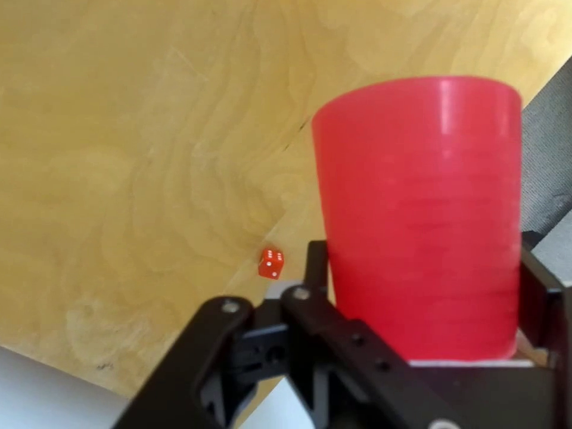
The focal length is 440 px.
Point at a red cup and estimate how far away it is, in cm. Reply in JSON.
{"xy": [419, 136], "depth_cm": 12.0}
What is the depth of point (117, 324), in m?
0.326
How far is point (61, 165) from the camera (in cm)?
27.4
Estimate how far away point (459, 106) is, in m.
0.120
